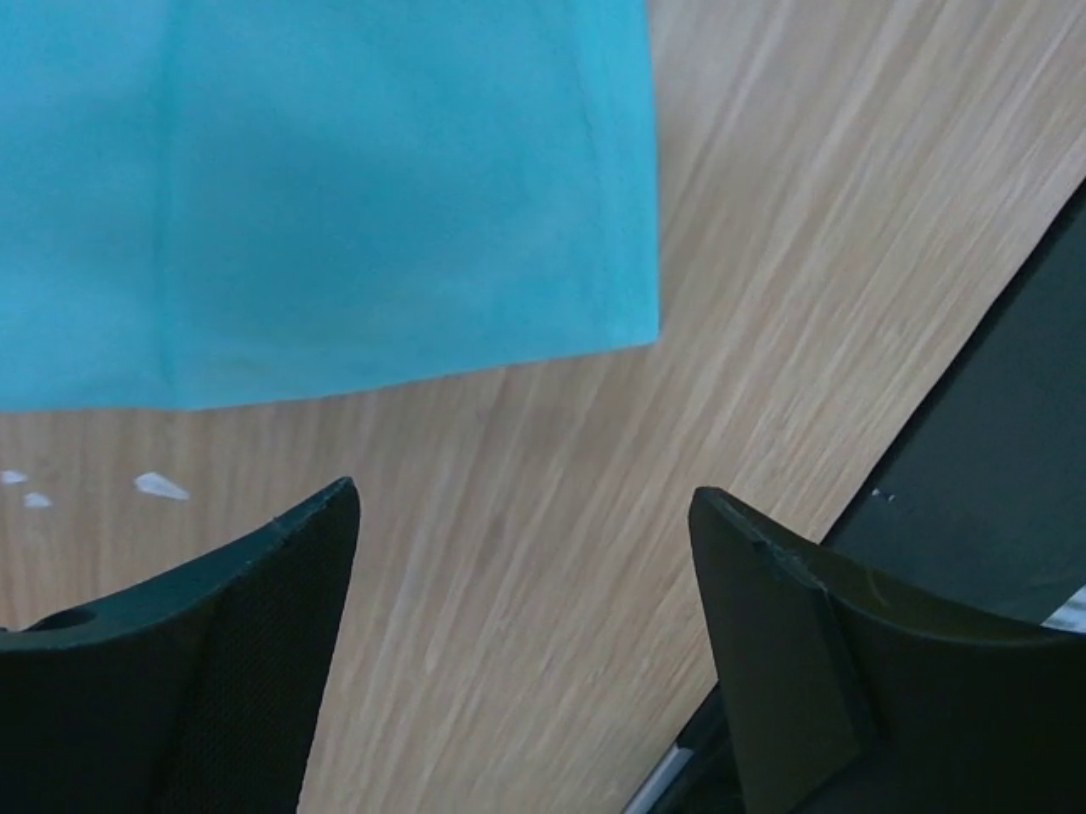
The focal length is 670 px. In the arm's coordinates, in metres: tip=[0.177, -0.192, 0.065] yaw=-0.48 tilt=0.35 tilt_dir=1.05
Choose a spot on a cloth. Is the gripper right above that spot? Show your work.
Cloth: at (268, 199)
Where the gripper would land: (528, 377)
Gap right in the image ≈ -0.063 m
Gap up in the image ≈ 0.054 m
Image right, in the arm's axes = (cos(yaw), sin(yaw)) = (cos(-0.48), sin(-0.48)) = (0.887, -0.462)
Image up, in the arm's axes = (-sin(yaw), cos(yaw)) = (0.462, 0.887)
Move = gap right × image right + gap up × image up = -0.063 × (0.887, -0.462) + 0.054 × (0.462, 0.887) = (-0.031, 0.077) m
Target = tip + move = (0.177, -0.192) + (-0.031, 0.077) = (0.146, -0.115) m
Length of the move = √((-0.031)² + 0.077²) = 0.083 m
Lined up (within 0.02 m)? 0.083 ≥ 0.02, so no
